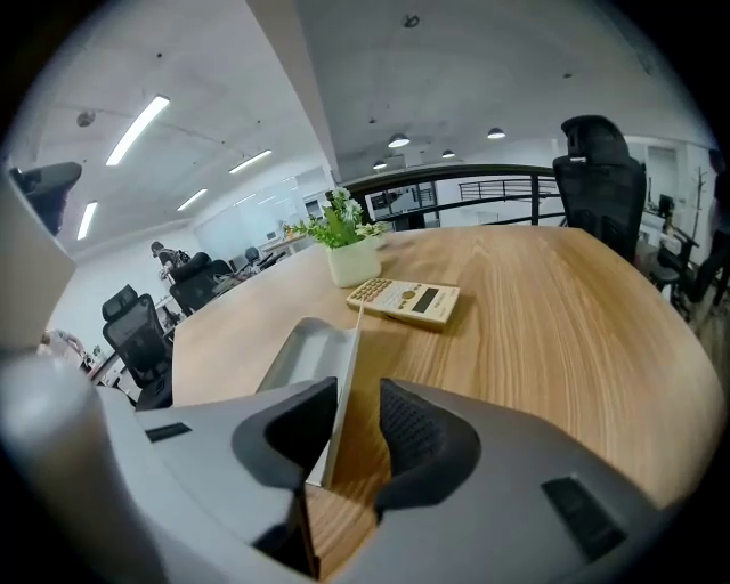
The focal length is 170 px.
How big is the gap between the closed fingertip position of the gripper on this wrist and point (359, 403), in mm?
42

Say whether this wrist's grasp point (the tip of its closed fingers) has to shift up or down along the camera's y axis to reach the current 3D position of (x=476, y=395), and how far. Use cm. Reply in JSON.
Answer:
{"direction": "down", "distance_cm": 2.3}

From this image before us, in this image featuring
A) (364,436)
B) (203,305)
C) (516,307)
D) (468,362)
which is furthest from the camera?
(203,305)

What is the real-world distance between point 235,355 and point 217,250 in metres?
6.56

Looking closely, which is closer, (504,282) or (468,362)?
(468,362)

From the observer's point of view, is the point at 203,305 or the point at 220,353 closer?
the point at 220,353

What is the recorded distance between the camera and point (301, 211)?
15.248 ft

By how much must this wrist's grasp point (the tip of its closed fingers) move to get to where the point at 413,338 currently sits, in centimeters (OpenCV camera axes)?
(6.1, -0.7, 6.8)

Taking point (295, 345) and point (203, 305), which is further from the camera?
point (203, 305)

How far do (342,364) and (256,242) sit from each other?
19.172 feet

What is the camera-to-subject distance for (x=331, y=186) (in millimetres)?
4566

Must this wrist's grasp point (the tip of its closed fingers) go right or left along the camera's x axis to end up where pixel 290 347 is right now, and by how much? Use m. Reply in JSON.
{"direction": "left", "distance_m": 0.085}

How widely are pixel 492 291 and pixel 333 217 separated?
275 millimetres

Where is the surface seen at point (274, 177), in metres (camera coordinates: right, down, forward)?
(-2.542, -3.414, 4.104)

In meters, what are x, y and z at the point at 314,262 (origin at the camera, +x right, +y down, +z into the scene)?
(-0.165, -0.110, 0.575)

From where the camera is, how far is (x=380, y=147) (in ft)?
16.39

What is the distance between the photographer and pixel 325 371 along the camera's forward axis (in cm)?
16.4

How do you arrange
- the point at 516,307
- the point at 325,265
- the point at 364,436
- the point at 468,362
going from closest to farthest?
the point at 364,436 → the point at 468,362 → the point at 516,307 → the point at 325,265

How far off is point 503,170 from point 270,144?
5.59 m

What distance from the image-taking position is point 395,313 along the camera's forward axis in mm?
198

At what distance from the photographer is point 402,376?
14.0 cm

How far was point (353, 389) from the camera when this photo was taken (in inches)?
5.56

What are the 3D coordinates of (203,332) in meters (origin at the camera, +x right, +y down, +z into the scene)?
(-0.396, 0.094, 0.335)

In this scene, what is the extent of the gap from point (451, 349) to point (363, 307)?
0.12 meters

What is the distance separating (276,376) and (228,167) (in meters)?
6.31

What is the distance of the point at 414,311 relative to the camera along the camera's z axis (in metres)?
0.19

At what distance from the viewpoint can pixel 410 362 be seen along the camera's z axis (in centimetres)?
15.1
